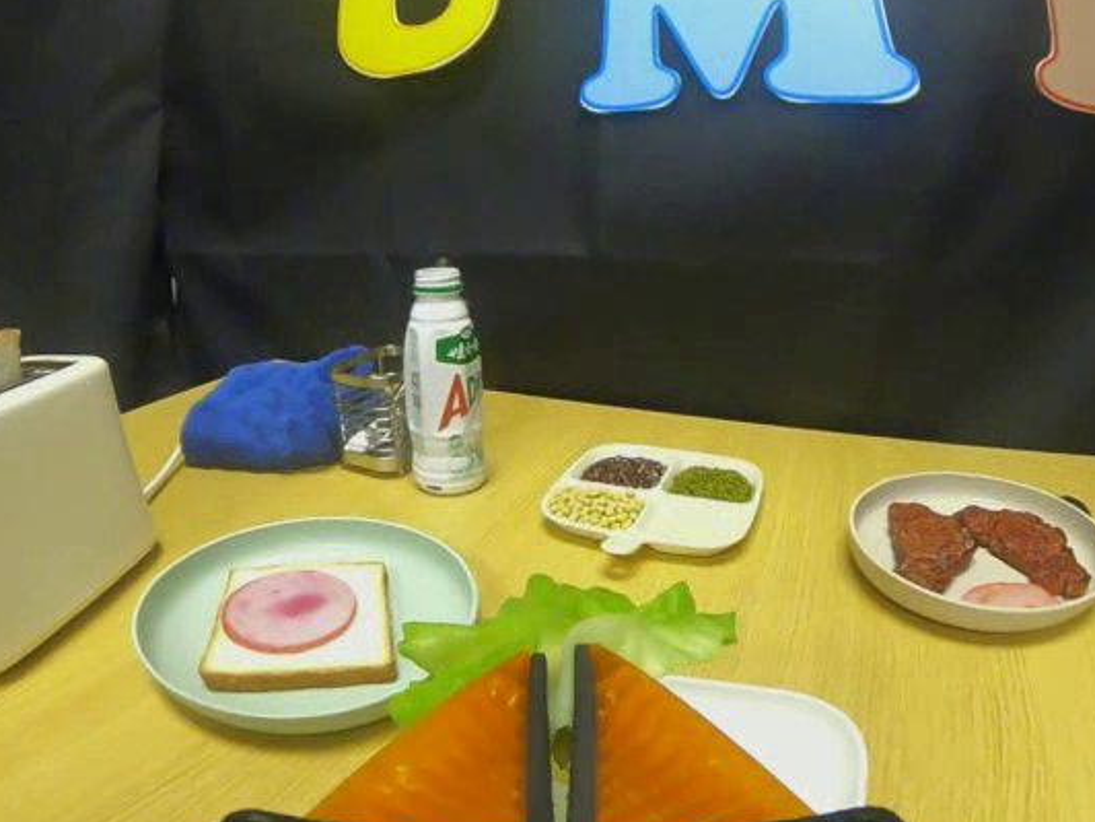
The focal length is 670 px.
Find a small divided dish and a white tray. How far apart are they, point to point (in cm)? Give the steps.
Small divided dish: pixel (655, 497), depth ≈ 51.8 cm
White tray: pixel (803, 734), depth ≈ 26.5 cm
Difference in the image plane ≈ 9.9 cm
Depth difference = 51.8 − 26.5 = 25.3 cm
Distance = √(difference in the image plane² + depth difference²) = √(9.9² + 25.3²) = 27.2 cm
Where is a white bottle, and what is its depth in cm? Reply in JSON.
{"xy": [445, 382], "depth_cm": 52.8}
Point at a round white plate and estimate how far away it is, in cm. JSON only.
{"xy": [980, 553], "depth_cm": 39.7}
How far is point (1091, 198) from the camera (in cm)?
47.7
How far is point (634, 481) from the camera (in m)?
0.551
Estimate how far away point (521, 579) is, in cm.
43.4
